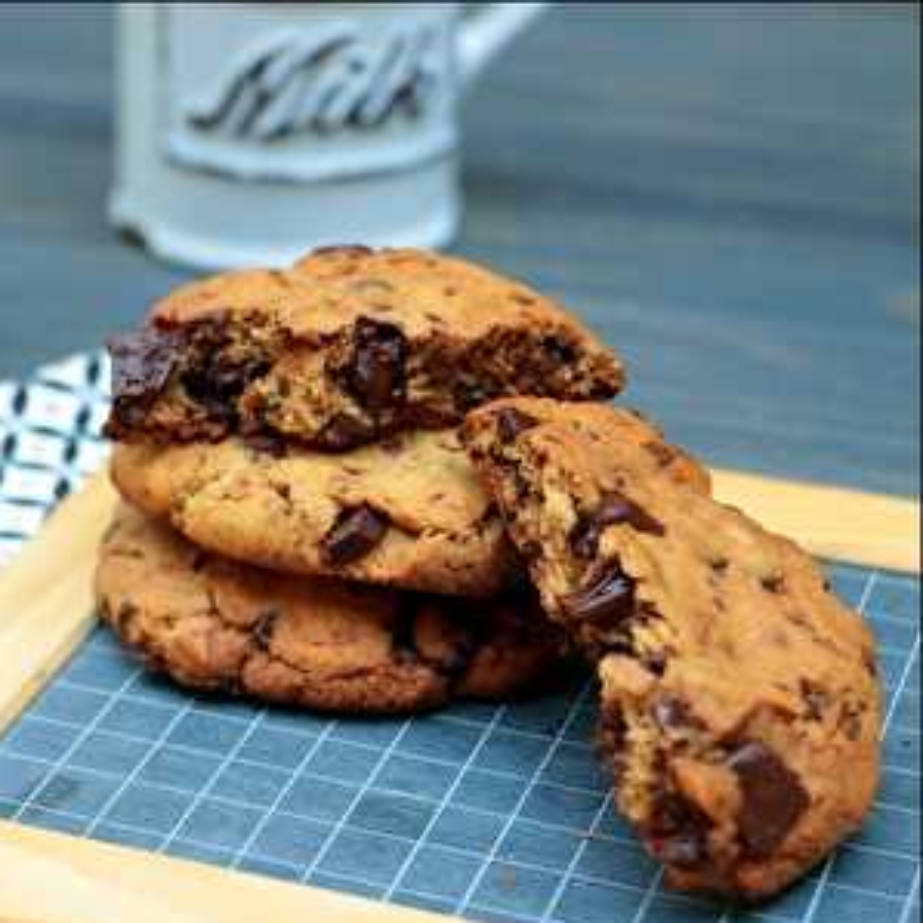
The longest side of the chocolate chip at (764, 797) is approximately 16 millimeters.
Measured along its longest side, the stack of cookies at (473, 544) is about 139 millimeters.
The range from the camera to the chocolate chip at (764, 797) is 629 millimeters.
